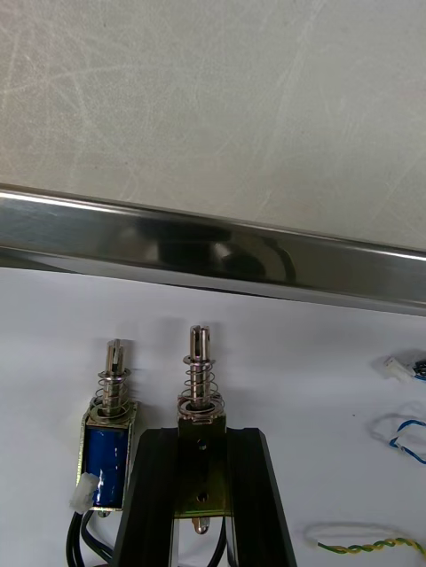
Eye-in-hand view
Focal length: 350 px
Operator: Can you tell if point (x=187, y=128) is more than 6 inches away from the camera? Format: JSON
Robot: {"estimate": false}
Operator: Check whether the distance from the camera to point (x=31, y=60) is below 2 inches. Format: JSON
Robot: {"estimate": false}
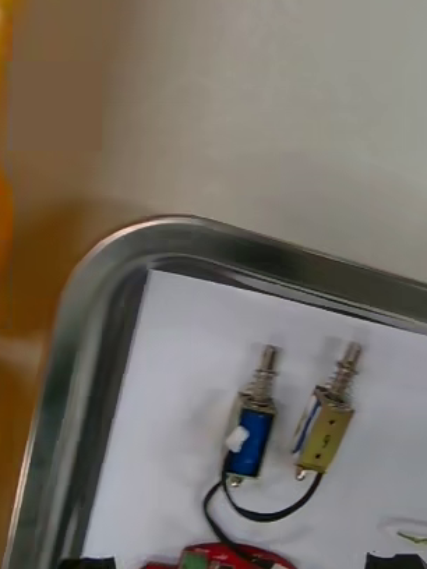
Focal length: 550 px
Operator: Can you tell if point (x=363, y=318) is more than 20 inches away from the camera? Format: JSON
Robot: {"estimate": false}
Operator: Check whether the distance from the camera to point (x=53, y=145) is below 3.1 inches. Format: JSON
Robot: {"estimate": false}
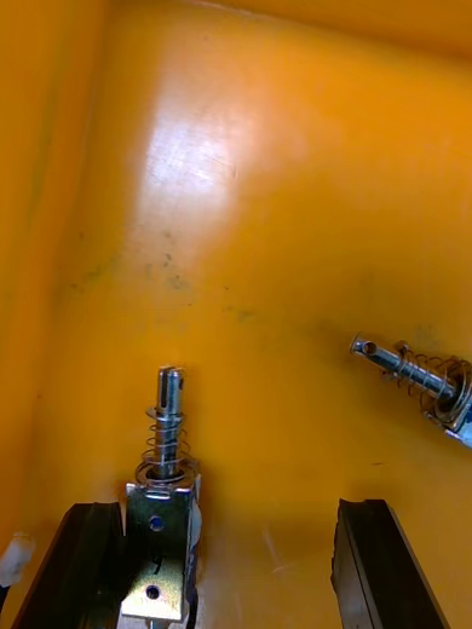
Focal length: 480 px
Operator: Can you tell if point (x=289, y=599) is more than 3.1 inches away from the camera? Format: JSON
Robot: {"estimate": true}
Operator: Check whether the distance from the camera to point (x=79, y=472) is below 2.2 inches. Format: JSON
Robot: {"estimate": false}
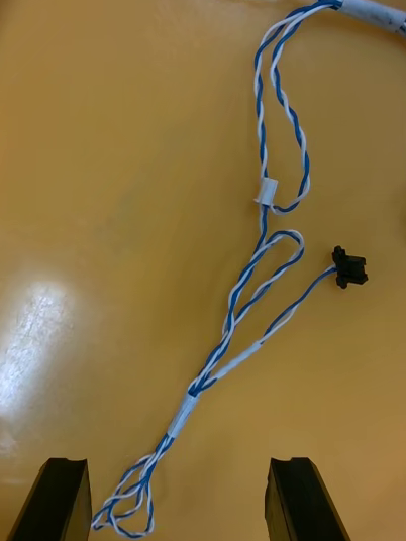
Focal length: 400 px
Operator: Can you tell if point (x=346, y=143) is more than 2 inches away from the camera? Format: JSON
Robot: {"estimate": true}
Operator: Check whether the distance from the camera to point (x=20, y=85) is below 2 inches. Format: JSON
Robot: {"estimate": false}
